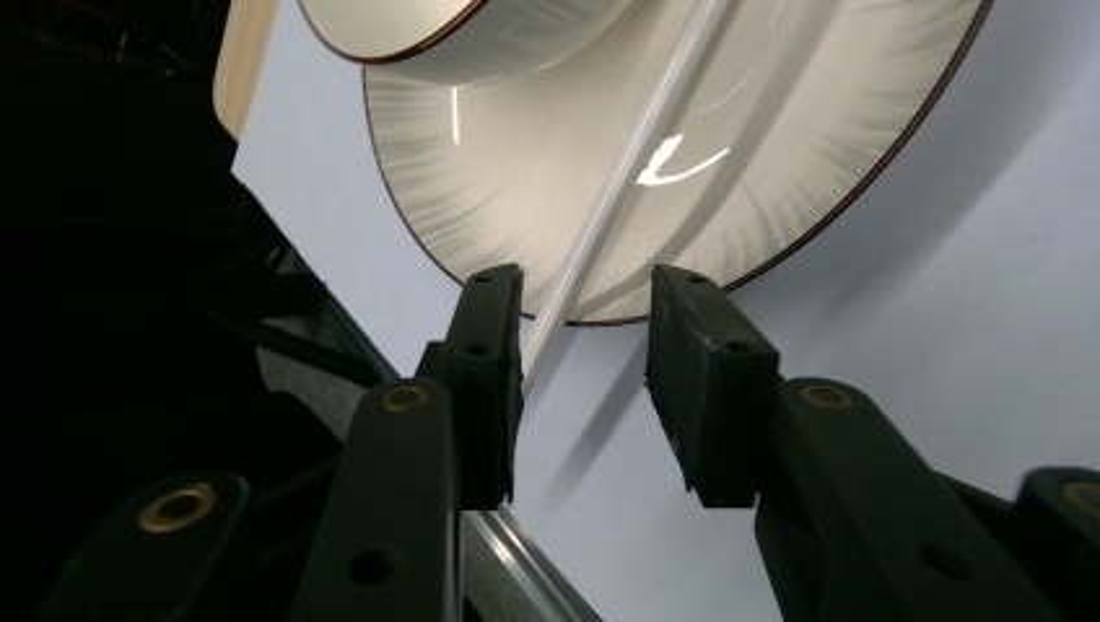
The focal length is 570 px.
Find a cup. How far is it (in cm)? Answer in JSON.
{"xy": [452, 42], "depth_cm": 11.5}
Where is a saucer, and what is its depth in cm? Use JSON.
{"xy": [823, 73], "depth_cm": 13.2}
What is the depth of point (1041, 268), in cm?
11.4
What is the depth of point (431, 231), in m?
0.186
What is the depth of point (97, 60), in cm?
111.0
